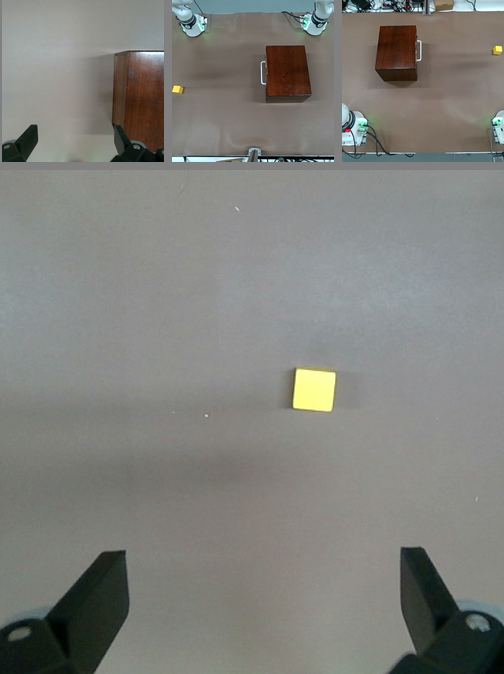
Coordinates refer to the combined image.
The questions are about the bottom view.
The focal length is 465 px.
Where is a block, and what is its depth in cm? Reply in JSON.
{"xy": [315, 391], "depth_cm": 57.6}
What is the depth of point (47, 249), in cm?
60.4
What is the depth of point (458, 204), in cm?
59.1
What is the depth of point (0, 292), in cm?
61.1
